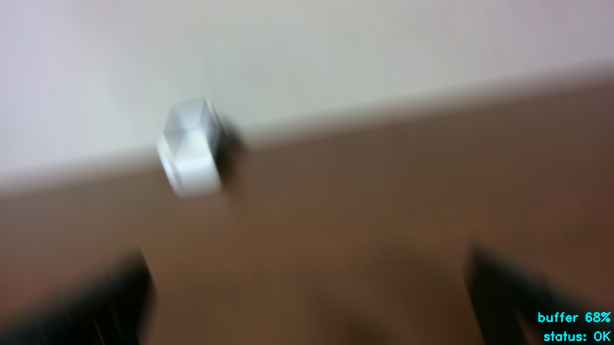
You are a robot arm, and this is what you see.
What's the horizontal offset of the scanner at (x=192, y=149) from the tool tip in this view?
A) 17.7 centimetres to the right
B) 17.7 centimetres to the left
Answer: B) 17.7 centimetres to the left
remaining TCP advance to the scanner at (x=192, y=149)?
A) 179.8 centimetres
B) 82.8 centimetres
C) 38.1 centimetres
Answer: C) 38.1 centimetres
